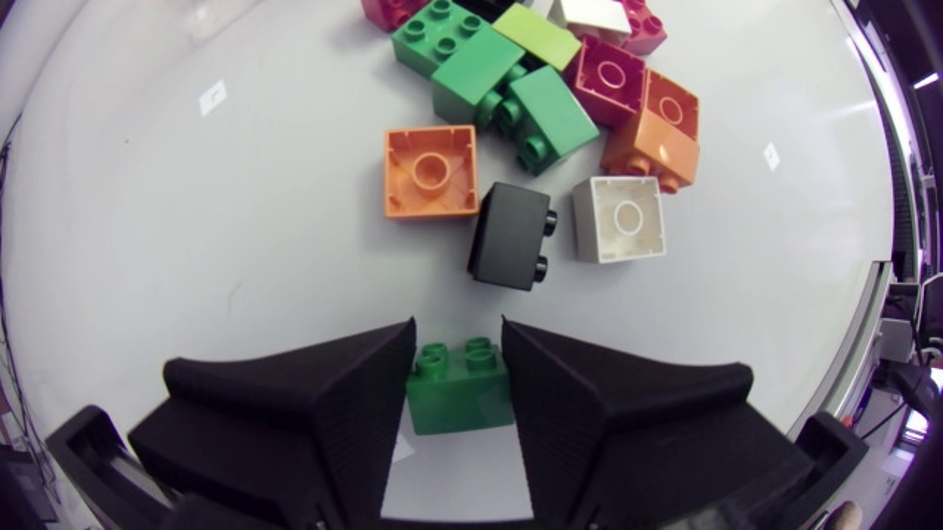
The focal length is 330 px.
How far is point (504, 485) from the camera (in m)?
0.129
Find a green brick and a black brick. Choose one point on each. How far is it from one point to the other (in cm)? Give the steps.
Green brick: pixel (460, 392), depth ≈ 9.4 cm
Black brick: pixel (509, 234), depth ≈ 10.3 cm
Offset across the image ≈ 5.0 cm
Depth offset = 10.3 − 9.4 = 0.9 cm
Distance = √(offset across the image² + depth offset²) = √(5.0² + 0.9²) = 5.1 cm
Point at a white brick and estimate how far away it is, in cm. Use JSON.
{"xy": [619, 218], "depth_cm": 11.6}
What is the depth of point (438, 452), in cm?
12.9
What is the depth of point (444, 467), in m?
0.129
